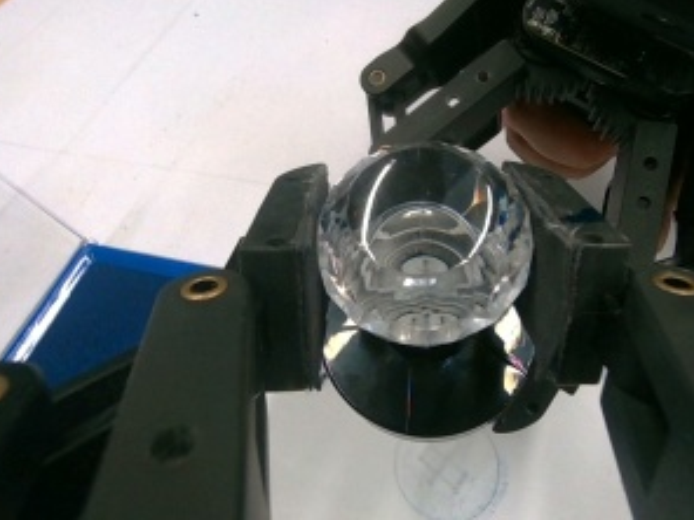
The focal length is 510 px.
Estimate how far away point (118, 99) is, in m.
0.33
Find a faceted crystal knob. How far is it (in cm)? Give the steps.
Position in the image: (423, 223)
Edge pixels: (320, 244), (531, 244)
Size in pixels = 531 - 320 = 211 px
Actual size ≈ 3.6 cm
Distance from the camera = focal length · actual size / size in pixels = 510 · 3.6 / 211 = 8.7 cm
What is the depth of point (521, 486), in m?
0.19
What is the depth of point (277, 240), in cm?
8.0
